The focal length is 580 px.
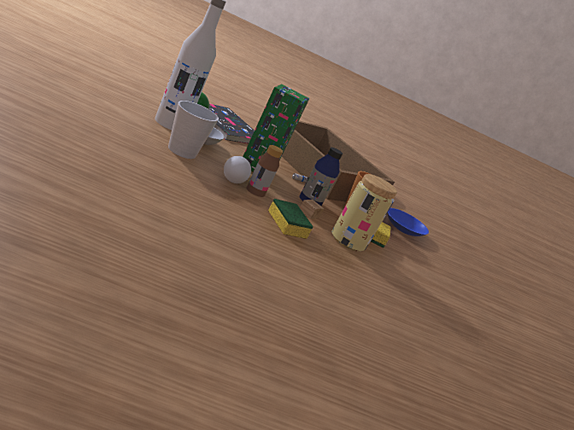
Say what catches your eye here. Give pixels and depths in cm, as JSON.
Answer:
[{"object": "sponge", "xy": [290, 218], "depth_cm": 107.8}, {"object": "bottle", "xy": [191, 66], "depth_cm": 123.7}]

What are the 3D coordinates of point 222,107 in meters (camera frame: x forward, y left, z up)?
(1.577, 0.177, 0.295)

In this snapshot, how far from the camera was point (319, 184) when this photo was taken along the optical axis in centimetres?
125.0

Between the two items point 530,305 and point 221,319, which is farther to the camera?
point 530,305

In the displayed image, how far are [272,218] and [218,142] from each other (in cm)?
28.8

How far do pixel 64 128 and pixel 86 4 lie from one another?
1.157m

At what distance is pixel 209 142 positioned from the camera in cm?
129.6

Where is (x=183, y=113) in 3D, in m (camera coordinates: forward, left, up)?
(1.144, 0.207, 0.204)

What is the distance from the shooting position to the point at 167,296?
751mm

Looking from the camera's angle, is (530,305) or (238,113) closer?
(530,305)

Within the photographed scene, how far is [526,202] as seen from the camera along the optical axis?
7.911 feet

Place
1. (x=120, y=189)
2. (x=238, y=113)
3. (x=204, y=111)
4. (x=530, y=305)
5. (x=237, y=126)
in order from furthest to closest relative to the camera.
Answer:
(x=238, y=113)
(x=237, y=126)
(x=530, y=305)
(x=204, y=111)
(x=120, y=189)

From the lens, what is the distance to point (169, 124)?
4.235ft

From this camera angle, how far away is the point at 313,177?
4.117 feet

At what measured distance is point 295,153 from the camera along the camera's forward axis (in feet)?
4.753

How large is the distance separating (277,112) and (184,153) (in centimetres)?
22.1

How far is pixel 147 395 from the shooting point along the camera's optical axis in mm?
590

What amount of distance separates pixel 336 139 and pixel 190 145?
1.814ft
